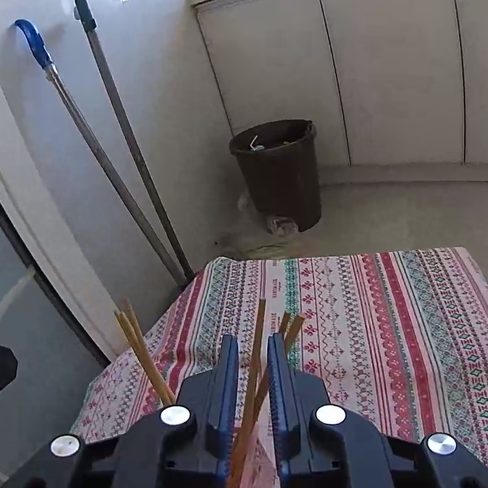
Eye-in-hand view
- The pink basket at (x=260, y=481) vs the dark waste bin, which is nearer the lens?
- The pink basket
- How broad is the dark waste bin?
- 0.210 m
